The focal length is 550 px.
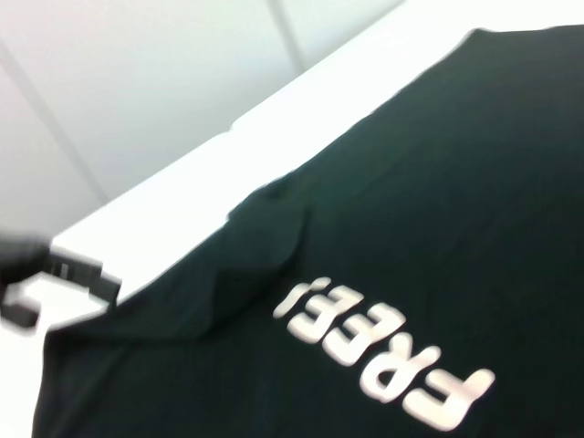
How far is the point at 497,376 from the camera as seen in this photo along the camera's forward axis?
0.311m

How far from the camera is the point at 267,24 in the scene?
0.872 metres

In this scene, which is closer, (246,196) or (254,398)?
(254,398)

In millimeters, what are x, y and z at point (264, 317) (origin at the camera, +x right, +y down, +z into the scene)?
(-26, 75, 431)

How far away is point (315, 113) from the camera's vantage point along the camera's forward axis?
0.740 metres

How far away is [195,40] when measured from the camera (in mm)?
824

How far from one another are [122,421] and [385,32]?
28.73 inches

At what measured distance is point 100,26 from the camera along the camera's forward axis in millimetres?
754

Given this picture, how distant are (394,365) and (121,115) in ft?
2.006

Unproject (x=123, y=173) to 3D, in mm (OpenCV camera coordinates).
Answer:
(-262, -70, 838)

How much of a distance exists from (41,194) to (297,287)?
52.0 cm

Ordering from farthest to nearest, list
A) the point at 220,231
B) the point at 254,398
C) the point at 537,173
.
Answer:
the point at 220,231, the point at 537,173, the point at 254,398

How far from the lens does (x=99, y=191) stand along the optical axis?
2.727ft

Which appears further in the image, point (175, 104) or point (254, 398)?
point (175, 104)

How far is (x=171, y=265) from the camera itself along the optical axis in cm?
53.6

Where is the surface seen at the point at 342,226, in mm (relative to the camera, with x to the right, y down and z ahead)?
(41, 6, 494)

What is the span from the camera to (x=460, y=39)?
0.756 metres

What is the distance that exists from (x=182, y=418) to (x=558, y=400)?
231mm

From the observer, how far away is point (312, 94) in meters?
0.804

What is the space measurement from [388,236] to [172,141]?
50.1cm

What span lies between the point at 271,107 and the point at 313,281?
445 millimetres

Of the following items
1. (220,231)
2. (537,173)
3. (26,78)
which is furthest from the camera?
(26,78)

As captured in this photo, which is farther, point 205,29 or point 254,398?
point 205,29
